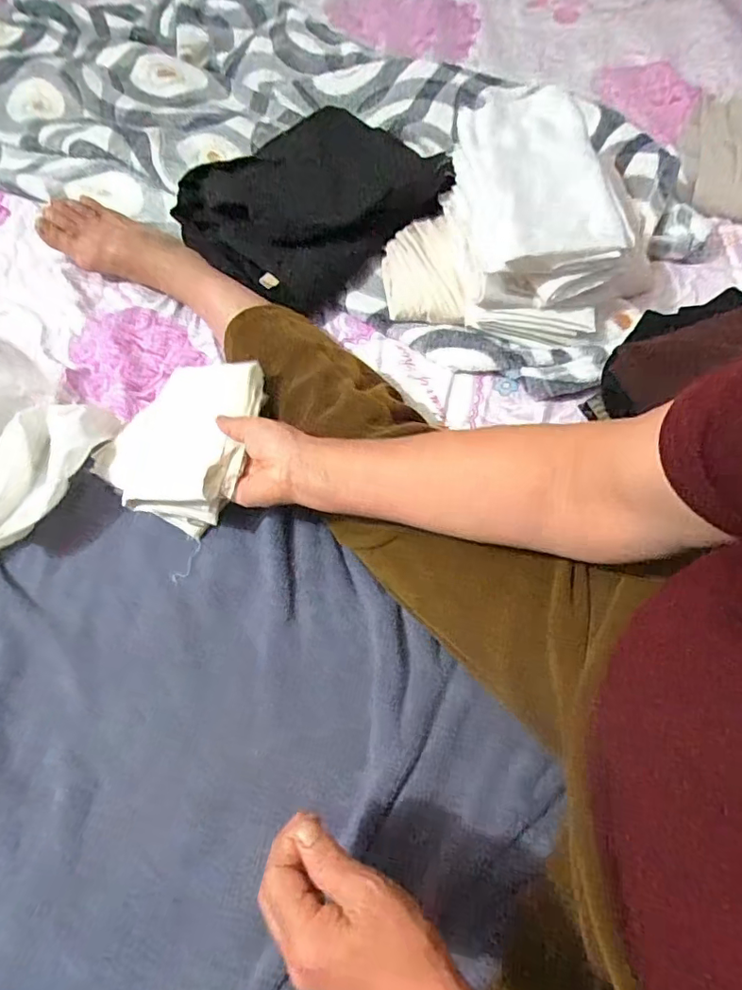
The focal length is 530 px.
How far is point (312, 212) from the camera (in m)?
0.635
